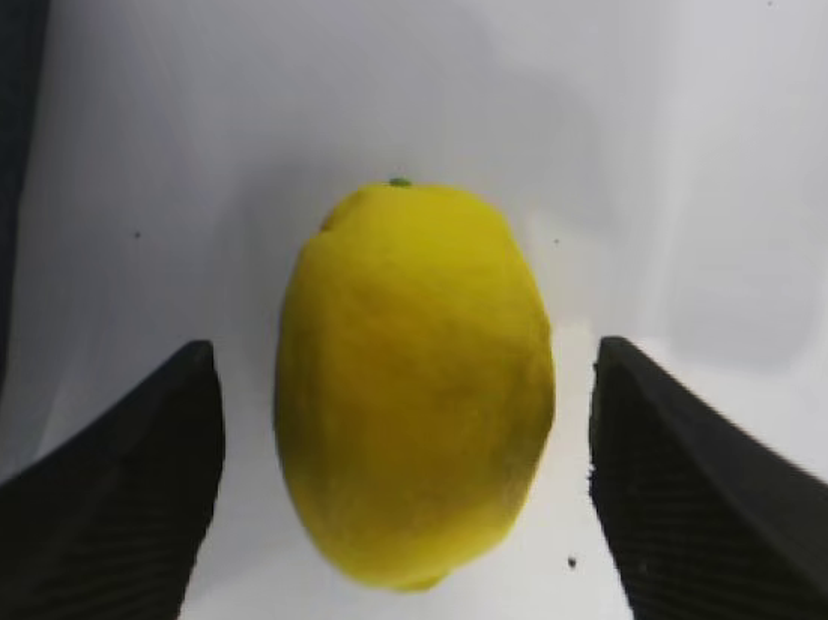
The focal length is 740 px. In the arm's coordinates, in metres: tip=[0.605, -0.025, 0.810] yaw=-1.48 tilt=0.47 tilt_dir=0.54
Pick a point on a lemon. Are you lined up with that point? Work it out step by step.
Lemon: pixel (414, 383)
Spot straight below the gripper: (402, 390)
Gap right in the image ≈ 0.004 m
Gap up in the image ≈ 0.005 m
Image right, in the arm's axes = (cos(yaw), sin(yaw)) = (cos(-1.48), sin(-1.48)) = (0.091, -0.996)
Image up, in the arm's axes = (-sin(yaw), cos(yaw)) = (0.996, 0.091)
Move = gap right × image right + gap up × image up = 0.004 × (0.091, -0.996) + 0.005 × (0.996, 0.091) = (0.005, -0.004) m
Goal = tip + move = (0.605, -0.025) + (0.005, -0.004) = (0.610, -0.029) m
Distance to move = √(0.005² + (-0.004)²) = 0.006 m
Lined up (within 0.02 m)? 0.006 < 0.02, so yes
